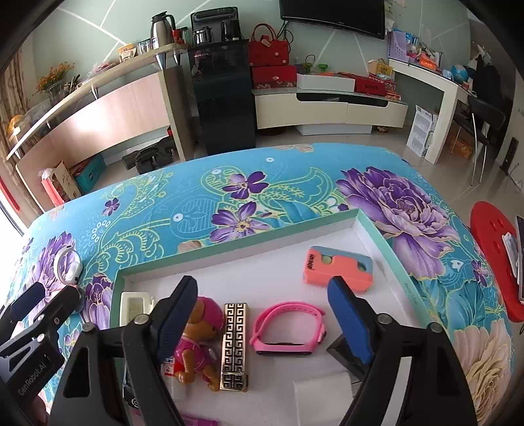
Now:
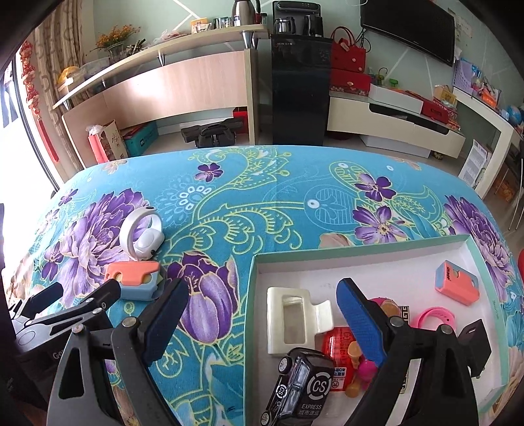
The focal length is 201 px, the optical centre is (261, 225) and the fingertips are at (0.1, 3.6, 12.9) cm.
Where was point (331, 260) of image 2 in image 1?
[174, 266]
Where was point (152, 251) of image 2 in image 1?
[75, 278]
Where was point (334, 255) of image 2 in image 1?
[174, 262]
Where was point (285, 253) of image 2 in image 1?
[135, 266]
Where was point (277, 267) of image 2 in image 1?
[140, 277]
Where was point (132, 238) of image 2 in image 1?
[63, 271]
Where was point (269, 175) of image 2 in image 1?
[149, 200]
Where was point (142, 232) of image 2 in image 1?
[71, 265]
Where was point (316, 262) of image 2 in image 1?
[163, 270]
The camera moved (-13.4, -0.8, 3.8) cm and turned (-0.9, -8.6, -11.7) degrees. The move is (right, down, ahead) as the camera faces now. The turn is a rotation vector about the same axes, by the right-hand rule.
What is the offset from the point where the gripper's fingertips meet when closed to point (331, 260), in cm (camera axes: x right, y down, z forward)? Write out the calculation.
In image 1: (174, 266)
Lens distortion: too large to triangulate
Depth ≈ 17.5 cm
Right of the camera ≈ 6.4 cm
Down from the camera ≈ 3.2 cm
From the fingertips = (right, down, depth) - fingertips = (6.4, 3.2, 17.5) - (0.1, 3.6, 12.9) = (6.3, -0.4, 4.6) cm
Between the fingers? no
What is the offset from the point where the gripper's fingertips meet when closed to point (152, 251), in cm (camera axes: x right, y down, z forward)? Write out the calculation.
In image 1: (75, 278)
Lens distortion: too large to triangulate
Depth ≈ 19.8 cm
Right of the camera ≈ -12.1 cm
Down from the camera ≈ 2.9 cm
From the fingertips = (right, down, depth) - fingertips = (-12.1, 2.9, 19.8) - (0.1, 3.6, 12.9) = (-12.2, -0.7, 6.9) cm
Between the fingers? no
